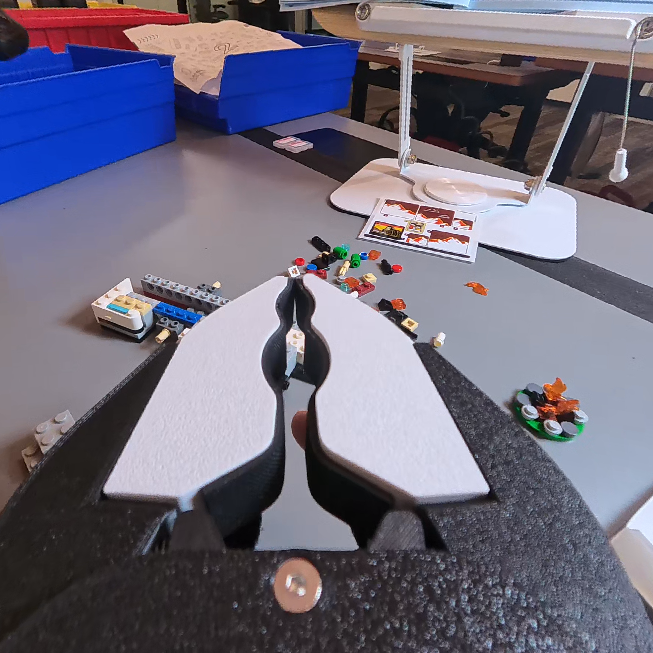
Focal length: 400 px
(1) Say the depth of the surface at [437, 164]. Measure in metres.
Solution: 0.506
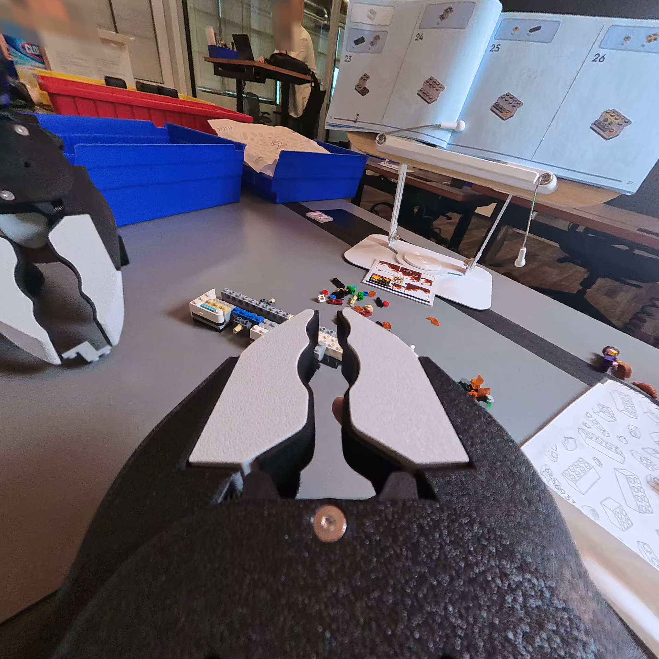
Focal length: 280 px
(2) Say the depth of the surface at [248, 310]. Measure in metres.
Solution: 0.286
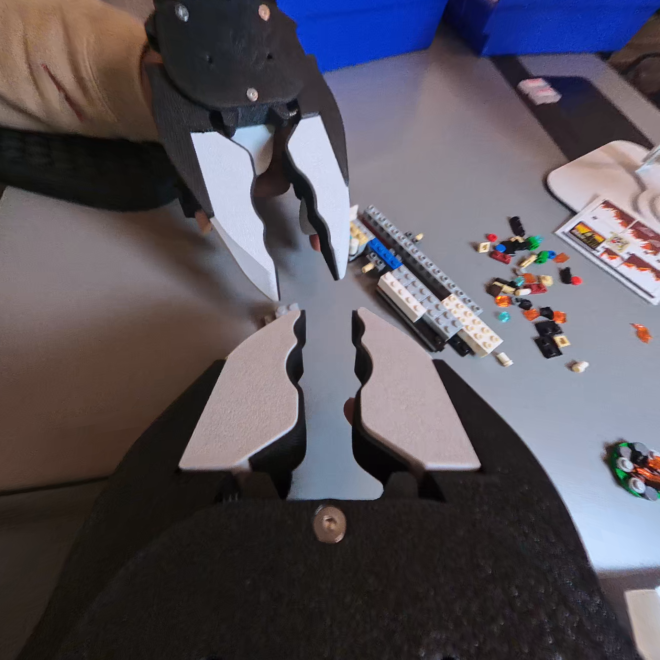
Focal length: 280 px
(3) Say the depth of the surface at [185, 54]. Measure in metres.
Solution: 0.133
